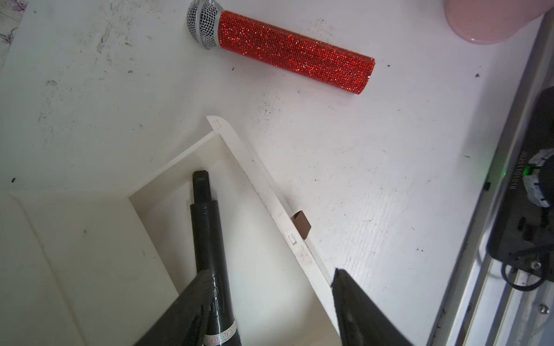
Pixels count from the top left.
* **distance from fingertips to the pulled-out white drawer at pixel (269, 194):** 91 mm
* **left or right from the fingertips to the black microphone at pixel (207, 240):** Left
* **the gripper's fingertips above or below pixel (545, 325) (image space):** Above
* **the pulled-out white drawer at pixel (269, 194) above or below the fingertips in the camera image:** Above
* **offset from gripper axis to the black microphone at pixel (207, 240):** Left by 76 mm / down by 78 mm
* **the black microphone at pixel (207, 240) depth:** 222 mm
